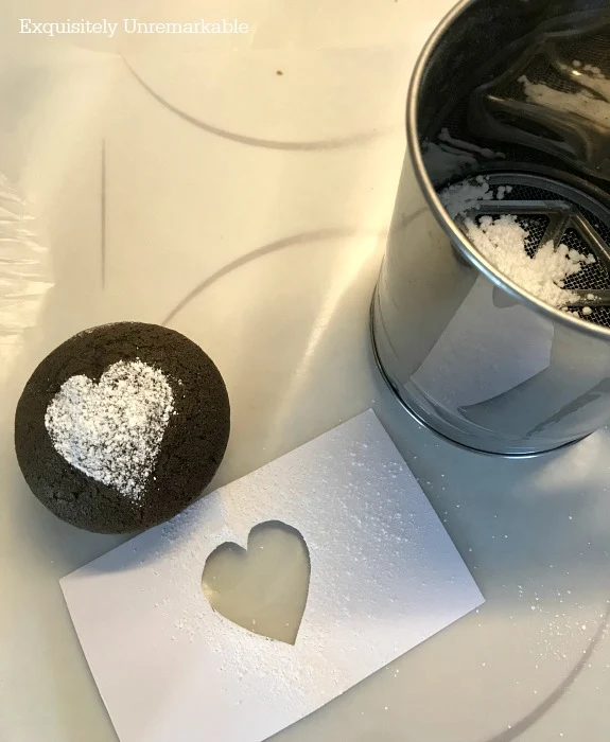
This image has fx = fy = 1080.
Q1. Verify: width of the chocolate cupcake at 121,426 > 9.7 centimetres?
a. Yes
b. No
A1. b.

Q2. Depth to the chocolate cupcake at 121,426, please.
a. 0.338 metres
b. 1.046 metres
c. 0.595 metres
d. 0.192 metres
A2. a.

